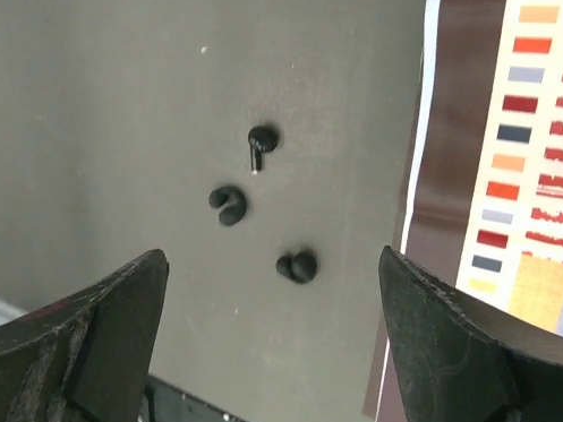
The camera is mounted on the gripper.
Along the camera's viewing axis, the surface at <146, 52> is 299mm out.
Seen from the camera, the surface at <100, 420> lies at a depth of 95mm.
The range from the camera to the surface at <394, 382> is 285mm.
